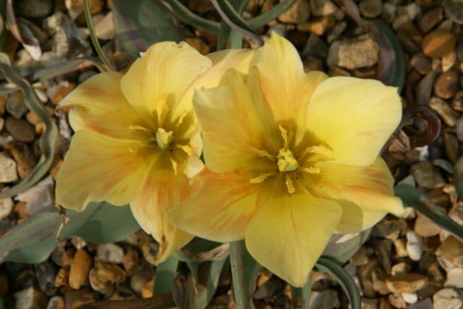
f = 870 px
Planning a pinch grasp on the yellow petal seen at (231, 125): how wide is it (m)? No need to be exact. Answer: Roughly 0.04 m.
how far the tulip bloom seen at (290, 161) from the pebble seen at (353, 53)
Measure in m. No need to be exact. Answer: Roughly 0.15 m.
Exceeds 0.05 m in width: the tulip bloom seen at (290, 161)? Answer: Yes.
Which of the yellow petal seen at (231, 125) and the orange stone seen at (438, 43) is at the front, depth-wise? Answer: The yellow petal.
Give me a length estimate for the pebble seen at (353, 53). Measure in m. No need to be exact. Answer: Roughly 0.03 m.
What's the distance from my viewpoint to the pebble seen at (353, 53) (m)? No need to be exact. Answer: Roughly 0.47 m.
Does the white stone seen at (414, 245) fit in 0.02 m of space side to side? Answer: Yes.
